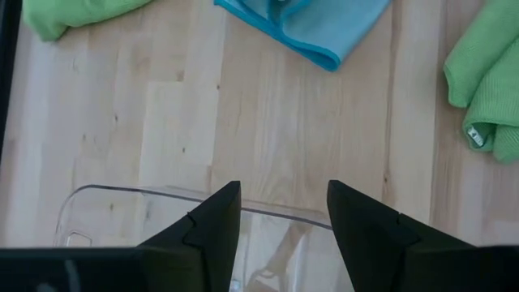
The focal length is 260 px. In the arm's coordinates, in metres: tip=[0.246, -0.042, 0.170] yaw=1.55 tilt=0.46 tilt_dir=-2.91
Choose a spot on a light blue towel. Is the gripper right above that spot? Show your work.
Light blue towel: at (321, 27)
Going straight down, the gripper lands at: (292, 181)
Offset right in the picture ≈ 0.036 m
Offset up in the picture ≈ 0.171 m
Picture right, in the arm's axes = (cos(yaw), sin(yaw)) = (cos(1.55), sin(1.55)) = (0.021, 1.000)
Picture up, in the arm's axes = (-sin(yaw), cos(yaw)) = (-1.000, 0.021)
Move = offset right * picture right + offset up * picture up = 0.036 * (0.021, 1.000) + 0.171 * (-1.000, 0.021) = (-0.170, 0.040) m
New position = tip + move = (0.246, -0.042) + (-0.170, 0.040) = (0.076, -0.002) m
Length of the move = sqrt((-0.170)^2 + 0.040^2) = 0.175 m
Lined up (within 0.02 m)? 0.175 >= 0.02, so no
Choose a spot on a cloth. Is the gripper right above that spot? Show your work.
Cloth: at (482, 64)
Going straight down, the gripper lands at: (292, 181)
Offset right in the picture ≈ 0.183 m
Offset up in the picture ≈ 0.110 m
Picture right, in the arm's axes = (cos(yaw), sin(yaw)) = (cos(1.55), sin(1.55)) = (0.021, 1.000)
Picture up, in the arm's axes = (-sin(yaw), cos(yaw)) = (-1.000, 0.021)
Move = offset right * picture right + offset up * picture up = 0.183 * (0.021, 1.000) + 0.110 * (-1.000, 0.021) = (-0.106, 0.185) m
New position = tip + move = (0.246, -0.042) + (-0.106, 0.185) = (0.140, 0.143) m
Length of the move = sqrt((-0.106)^2 + 0.185^2) = 0.213 m
Lined up (within 0.02 m)? 0.213 >= 0.02, so no
